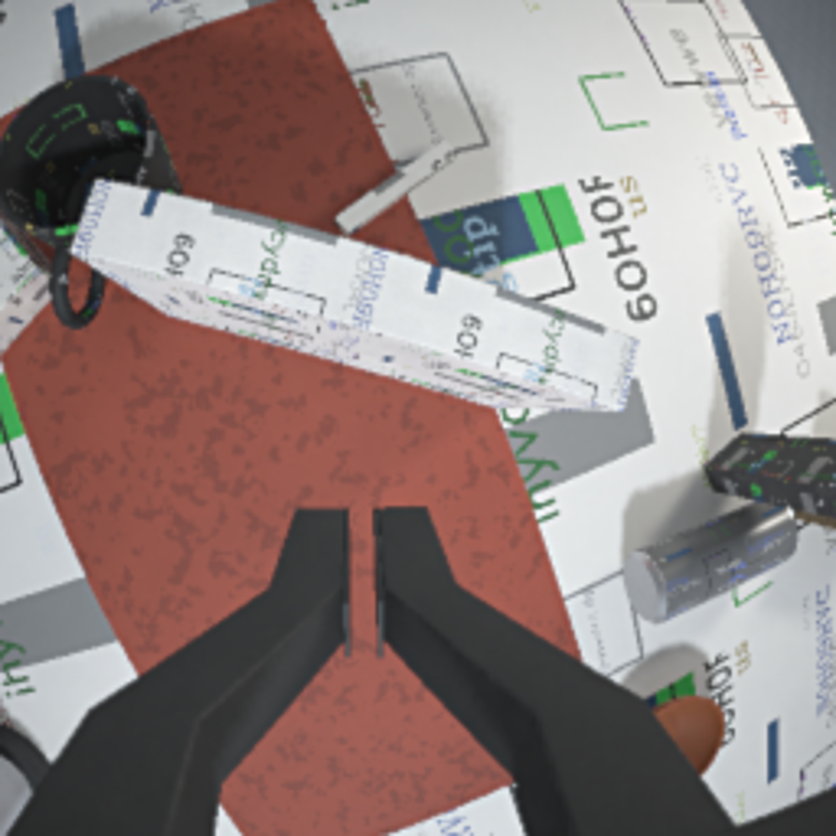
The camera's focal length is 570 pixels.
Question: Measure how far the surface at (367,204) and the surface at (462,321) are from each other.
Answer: about 0.17 meters

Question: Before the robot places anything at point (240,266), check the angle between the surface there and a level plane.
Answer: about 0°

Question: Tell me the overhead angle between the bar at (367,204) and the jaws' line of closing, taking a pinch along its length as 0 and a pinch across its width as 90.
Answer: about 39°

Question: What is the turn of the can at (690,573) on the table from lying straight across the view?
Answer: about 13°

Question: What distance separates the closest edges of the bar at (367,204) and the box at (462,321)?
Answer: about 0.05 meters

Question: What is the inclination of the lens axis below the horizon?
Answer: about 79°

